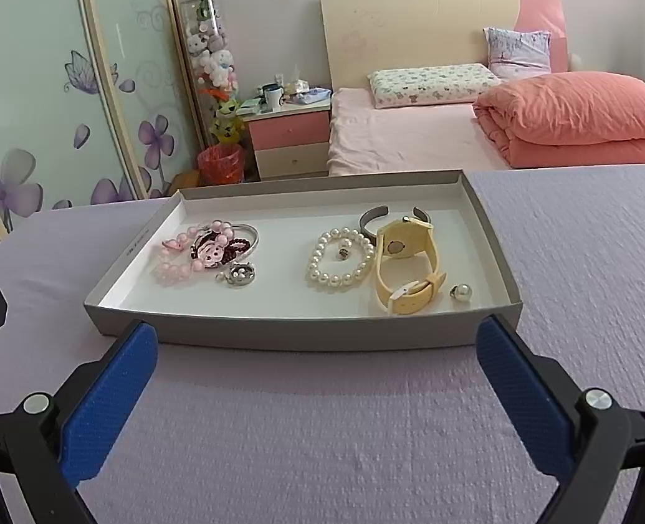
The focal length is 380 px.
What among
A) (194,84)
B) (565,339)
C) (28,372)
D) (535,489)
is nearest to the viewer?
(535,489)

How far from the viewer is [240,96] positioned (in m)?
2.14

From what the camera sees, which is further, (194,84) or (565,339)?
(194,84)

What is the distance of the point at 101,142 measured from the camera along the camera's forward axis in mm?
1352

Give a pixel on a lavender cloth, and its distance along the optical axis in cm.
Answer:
[319, 460], 19.3 cm

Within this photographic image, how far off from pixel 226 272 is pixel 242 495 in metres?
0.21

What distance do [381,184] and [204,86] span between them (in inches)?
75.91

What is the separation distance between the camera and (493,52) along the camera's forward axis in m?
1.73

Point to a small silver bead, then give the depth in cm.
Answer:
(462, 293), 26.7 cm

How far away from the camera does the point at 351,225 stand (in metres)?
0.37

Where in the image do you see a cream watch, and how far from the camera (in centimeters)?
[406, 266], 31.3 centimeters

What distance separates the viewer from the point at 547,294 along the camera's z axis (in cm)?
26.1

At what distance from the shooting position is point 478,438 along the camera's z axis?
7.32 inches

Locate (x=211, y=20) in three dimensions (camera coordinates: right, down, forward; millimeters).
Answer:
(-606, -1283, 1715)

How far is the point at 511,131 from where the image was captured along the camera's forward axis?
1.07 metres

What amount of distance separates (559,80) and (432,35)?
1.05 m

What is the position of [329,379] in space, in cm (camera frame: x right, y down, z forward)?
(0.4, 7.5, 23.8)

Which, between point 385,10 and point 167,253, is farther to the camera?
point 385,10

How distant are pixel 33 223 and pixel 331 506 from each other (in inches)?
24.34

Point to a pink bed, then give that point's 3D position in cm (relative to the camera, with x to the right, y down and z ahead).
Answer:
[412, 136], at (34.7, -47.2, 138.1)

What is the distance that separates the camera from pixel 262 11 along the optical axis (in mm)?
1839

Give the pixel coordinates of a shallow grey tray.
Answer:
[294, 335]

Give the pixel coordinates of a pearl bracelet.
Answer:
(341,266)
